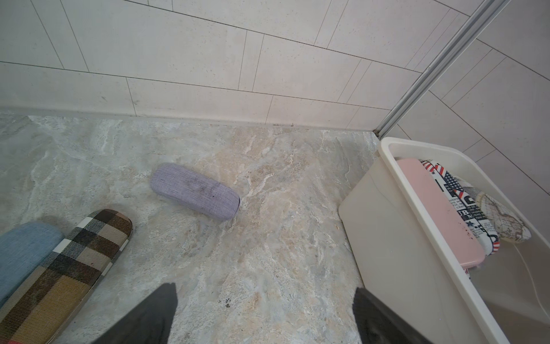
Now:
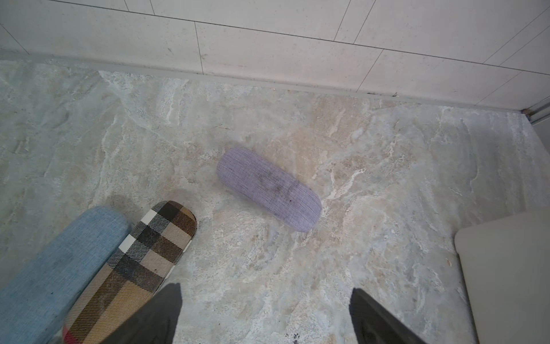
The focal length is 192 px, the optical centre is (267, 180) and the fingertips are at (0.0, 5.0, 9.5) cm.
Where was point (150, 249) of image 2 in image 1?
[86, 246]
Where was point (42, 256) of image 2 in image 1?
out of view
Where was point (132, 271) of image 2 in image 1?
[67, 267]
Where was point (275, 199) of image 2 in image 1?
[201, 196]
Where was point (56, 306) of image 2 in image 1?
out of view
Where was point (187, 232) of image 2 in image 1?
[123, 231]
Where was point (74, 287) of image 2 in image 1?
[1, 292]
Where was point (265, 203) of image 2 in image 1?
[193, 201]
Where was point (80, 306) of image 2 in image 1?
[8, 307]
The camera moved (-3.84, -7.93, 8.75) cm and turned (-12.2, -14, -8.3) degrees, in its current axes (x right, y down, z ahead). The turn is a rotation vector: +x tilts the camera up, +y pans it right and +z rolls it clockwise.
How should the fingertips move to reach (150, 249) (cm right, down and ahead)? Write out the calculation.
Same point in image 1: (86, 246)
Lens distortion: small
Corrected for the turn = (86, 246) rotated by (12.2, 14, 8.3) degrees = (160, 177)
Shift in y = 177 - 249 = -72 px
Pixels from centre = 177 - 180 = -3 px
Depth = (focal length × move down - pixels from centre × move ahead) / shift = (192 × (-7.93) - (-3) × 8.75) / (-72) = (-1522.56 - (-26.25)) / (-72) = -1496.31 / (-72) = 20.8 cm
Right of the camera ≈ -12.7 cm
Down from the camera ≈ 6.9 cm
Offset = (right, down, depth) - fingertips = (-12.7, 6.9, 20.8) - (0.0, 5.0, 9.5) = (-12.7, 1.9, 11.3) cm
Between the fingers? no
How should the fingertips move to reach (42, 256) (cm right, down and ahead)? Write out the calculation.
Same point in image 1: out of view, so can't triangulate
Depth ≈ 19.6 cm
Right of the camera ≈ -23.1 cm
Down from the camera ≈ 7.3 cm
Offset = (right, down, depth) - fingertips = (-23.1, 7.3, 19.6) - (0.0, 5.0, 9.5) = (-23.1, 2.3, 10.1) cm
Between the fingers? no
